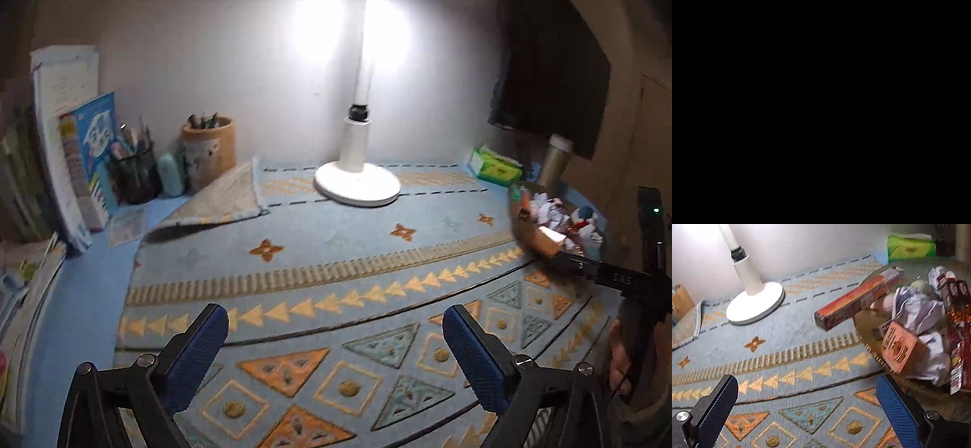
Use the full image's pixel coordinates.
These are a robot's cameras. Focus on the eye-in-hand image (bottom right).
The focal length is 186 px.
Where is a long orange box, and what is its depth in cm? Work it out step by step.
Position in the image: (861, 298)
Edges: (853, 288), (866, 308)
Span in pixels = √((866 − 853)² + (308 − 288)²) = 24 px
Physical span ≈ 2.9 cm
Distance = focal length × physical span ÷ span in pixels = 186 × 2.9 ÷ 24 = 22.5 cm
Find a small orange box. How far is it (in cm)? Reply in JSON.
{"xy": [900, 347], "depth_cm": 18.5}
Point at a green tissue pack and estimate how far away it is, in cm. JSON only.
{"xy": [909, 249], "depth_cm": 38.8}
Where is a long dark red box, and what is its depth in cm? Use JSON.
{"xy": [961, 329], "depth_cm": 15.6}
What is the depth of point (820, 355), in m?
0.290
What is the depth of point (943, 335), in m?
0.173
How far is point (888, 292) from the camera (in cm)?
23.9
